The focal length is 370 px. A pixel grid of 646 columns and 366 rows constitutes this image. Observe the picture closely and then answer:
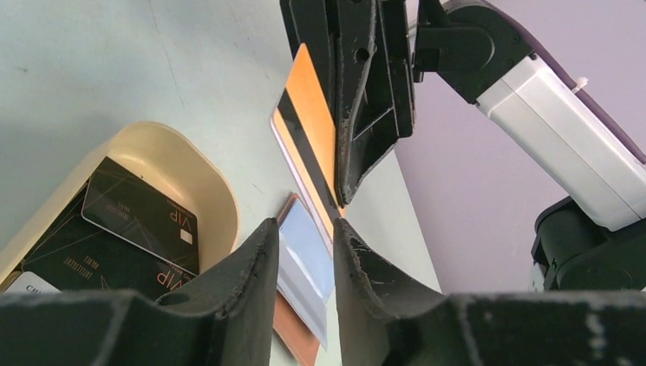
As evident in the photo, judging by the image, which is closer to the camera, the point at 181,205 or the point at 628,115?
the point at 181,205

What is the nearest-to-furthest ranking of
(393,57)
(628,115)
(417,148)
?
1. (393,57)
2. (628,115)
3. (417,148)

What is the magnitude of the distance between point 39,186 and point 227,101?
0.209 metres

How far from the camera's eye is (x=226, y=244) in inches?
9.96

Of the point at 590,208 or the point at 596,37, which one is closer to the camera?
the point at 590,208

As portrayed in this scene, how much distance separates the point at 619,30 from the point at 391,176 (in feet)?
1.731

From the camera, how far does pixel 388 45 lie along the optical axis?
0.760ft

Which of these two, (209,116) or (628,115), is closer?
(209,116)

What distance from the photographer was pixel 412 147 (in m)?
0.939

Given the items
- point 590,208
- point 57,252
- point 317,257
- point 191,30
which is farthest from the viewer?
point 317,257

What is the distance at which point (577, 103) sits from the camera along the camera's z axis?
29.2cm

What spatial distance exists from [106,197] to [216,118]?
0.543 feet

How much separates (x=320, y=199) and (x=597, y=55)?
86.0 centimetres

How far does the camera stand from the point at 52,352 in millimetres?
30

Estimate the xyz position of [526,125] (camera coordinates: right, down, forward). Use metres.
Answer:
(0.162, -0.046, 0.301)

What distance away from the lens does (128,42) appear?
28.8cm

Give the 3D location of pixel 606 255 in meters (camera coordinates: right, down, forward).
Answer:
(0.246, 0.063, 0.331)

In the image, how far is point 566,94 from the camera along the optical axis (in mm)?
288

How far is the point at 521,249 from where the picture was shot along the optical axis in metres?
0.813

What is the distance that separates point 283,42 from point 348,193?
1.398 ft

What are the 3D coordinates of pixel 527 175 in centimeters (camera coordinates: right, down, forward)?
(44.0, -1.6, 81.6)

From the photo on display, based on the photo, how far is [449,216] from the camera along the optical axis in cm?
88.7

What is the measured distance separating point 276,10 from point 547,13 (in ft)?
2.010
